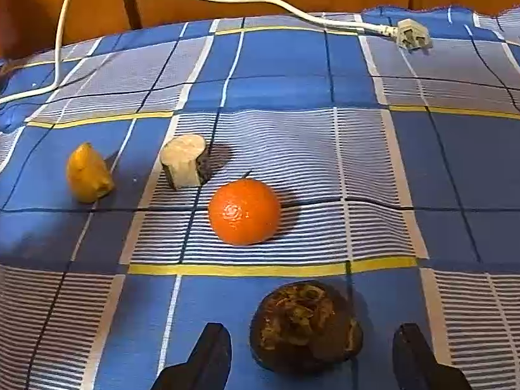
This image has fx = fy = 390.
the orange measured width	4 cm
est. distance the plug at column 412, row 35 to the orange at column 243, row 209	29 cm
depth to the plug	36 cm
